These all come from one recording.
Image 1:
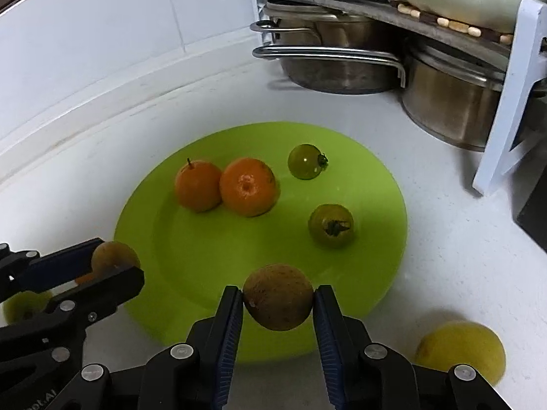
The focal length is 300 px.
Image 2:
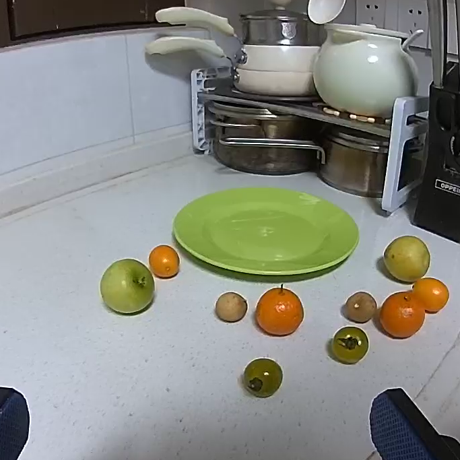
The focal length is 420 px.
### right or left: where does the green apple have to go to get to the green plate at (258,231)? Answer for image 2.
right

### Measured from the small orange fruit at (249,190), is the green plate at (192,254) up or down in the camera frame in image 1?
down

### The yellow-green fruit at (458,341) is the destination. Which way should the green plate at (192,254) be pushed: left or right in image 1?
right

